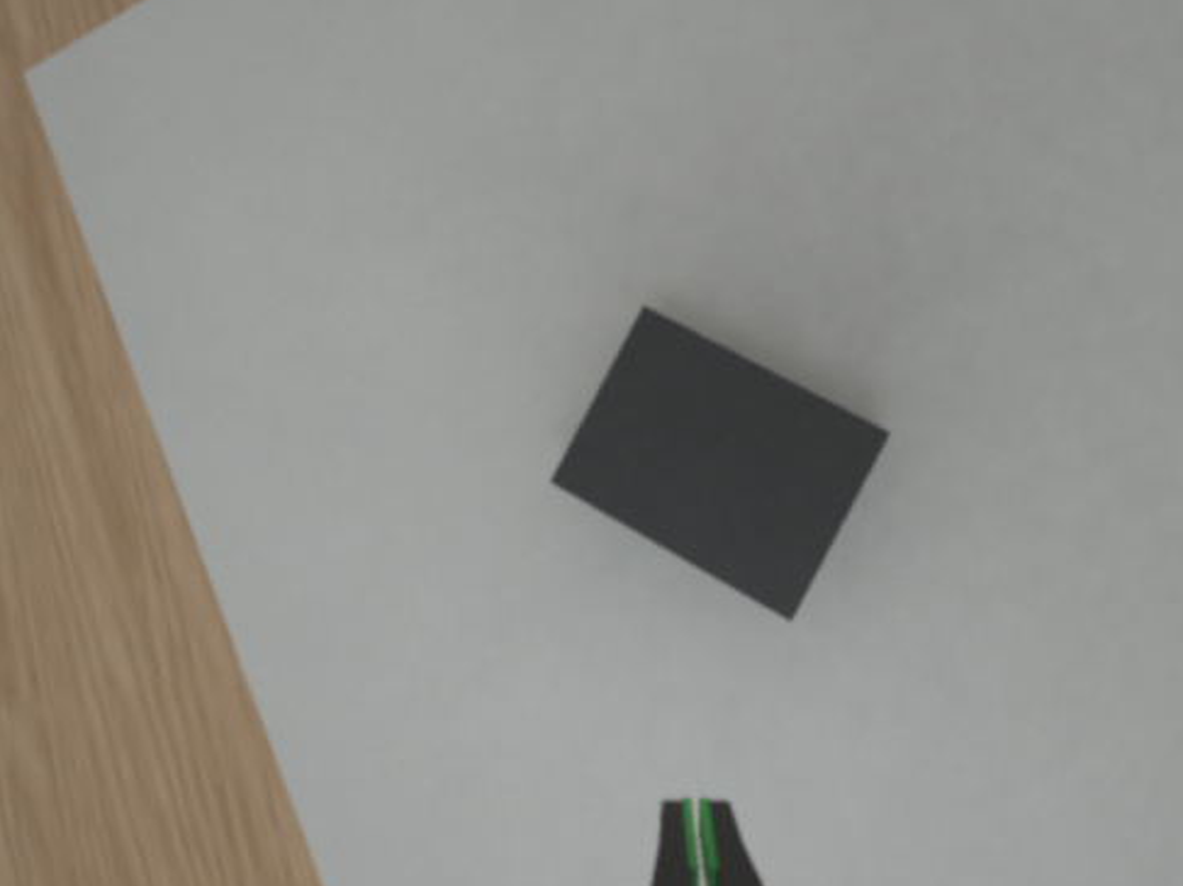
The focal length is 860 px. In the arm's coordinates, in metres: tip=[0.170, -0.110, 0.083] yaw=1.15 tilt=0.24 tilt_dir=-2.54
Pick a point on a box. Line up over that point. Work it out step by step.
Box: at (719, 461)
Where the gripper would land: (752, 635)
Offset right in the picture: about -0.006 m
Offset up in the picture: about 0.050 m
Picture right, in the arm's axes = (cos(yaw), sin(yaw)) = (cos(1.15), sin(1.15)) = (0.408, 0.913)
Picture up, in the arm's axes = (-sin(yaw), cos(yaw)) = (-0.913, 0.408)
Move = offset right * picture right + offset up * picture up = -0.006 * (0.408, 0.913) + 0.050 * (-0.913, 0.408) = (-0.048, 0.015) m
Target = tip + move = (0.170, -0.110) + (-0.048, 0.015) = (0.122, -0.095) m
Length of the move = sqrt((-0.048)^2 + 0.015^2) = 0.050 m
Already lined up (within 0.02 m)? 0.050 >= 0.02, so no
